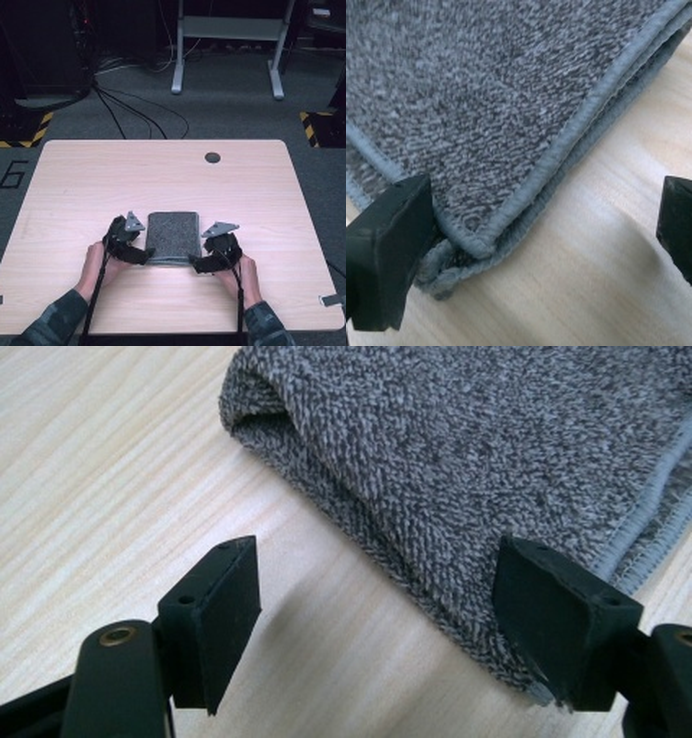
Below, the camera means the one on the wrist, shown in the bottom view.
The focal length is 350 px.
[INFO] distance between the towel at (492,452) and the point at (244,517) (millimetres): 84
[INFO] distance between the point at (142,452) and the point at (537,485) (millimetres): 142
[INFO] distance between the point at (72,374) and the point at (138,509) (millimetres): 84
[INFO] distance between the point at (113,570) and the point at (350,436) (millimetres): 95
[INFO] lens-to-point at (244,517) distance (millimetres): 127
